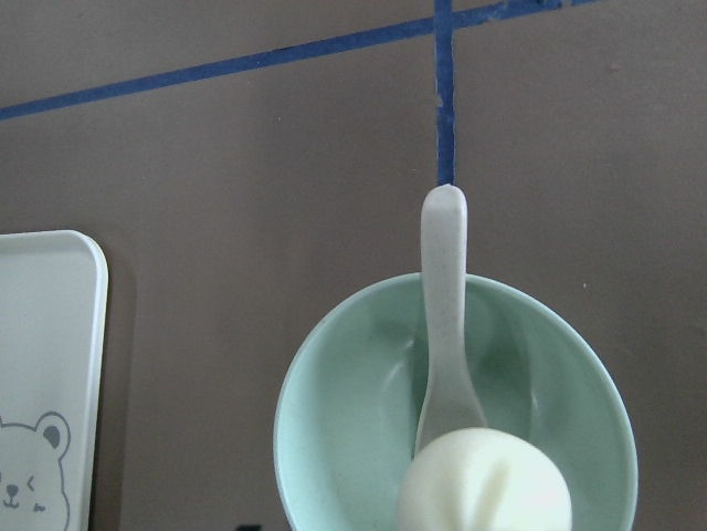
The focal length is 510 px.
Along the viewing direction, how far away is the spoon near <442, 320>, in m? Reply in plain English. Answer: The camera sees the spoon near <442, 320> at a depth of 0.229 m.
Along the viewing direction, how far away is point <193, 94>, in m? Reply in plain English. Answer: The camera sees point <193, 94> at a depth of 0.325 m.
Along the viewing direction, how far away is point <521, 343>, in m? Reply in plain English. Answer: The camera sees point <521, 343> at a depth of 0.226 m.
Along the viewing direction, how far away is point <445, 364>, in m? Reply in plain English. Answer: The camera sees point <445, 364> at a depth of 0.235 m.
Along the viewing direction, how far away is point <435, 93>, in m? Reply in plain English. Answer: The camera sees point <435, 93> at a depth of 0.270 m.
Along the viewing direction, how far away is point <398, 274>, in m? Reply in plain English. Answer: The camera sees point <398, 274> at a depth of 0.264 m.
